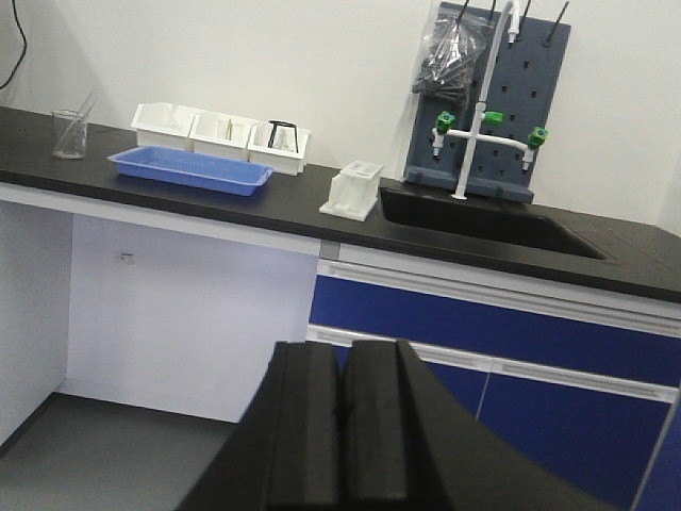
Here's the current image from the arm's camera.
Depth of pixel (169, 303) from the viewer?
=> 1.46 metres.
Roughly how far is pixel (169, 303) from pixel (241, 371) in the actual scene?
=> 0.28 metres.
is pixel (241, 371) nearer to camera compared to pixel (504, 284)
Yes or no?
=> No.
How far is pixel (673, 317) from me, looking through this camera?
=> 1.04 metres.
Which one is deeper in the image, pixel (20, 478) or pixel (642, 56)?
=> Pixel (642, 56).
